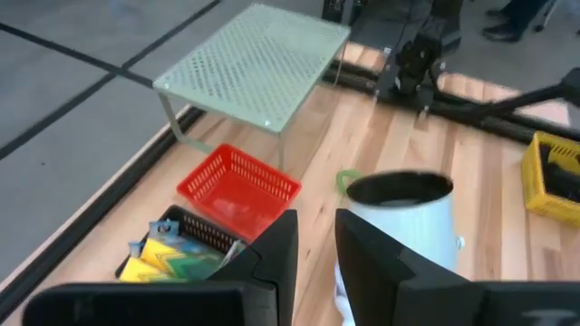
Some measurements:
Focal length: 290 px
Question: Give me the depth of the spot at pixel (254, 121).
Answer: Around 40.6 centimeters.

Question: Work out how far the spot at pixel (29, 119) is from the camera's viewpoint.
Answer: The spot at pixel (29, 119) sits about 169.8 centimeters away.

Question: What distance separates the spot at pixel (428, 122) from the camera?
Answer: I'd estimate 62.5 centimeters.

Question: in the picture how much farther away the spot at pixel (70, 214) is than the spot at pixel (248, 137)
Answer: It's 77.2 centimeters farther away.

